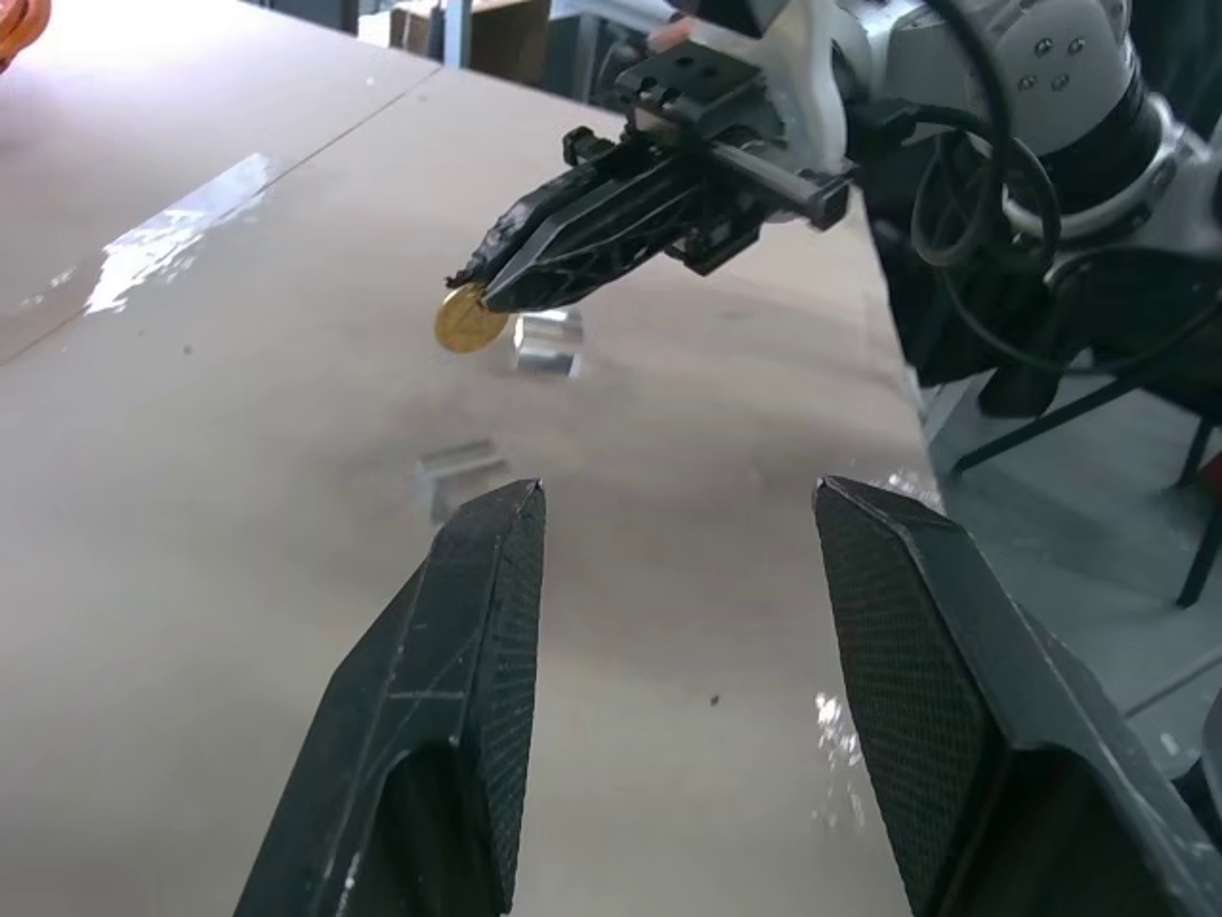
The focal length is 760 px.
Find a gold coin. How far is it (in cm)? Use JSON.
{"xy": [464, 325], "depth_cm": 22.2}
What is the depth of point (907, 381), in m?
0.411
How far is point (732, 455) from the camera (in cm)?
32.8
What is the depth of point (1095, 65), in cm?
24.9
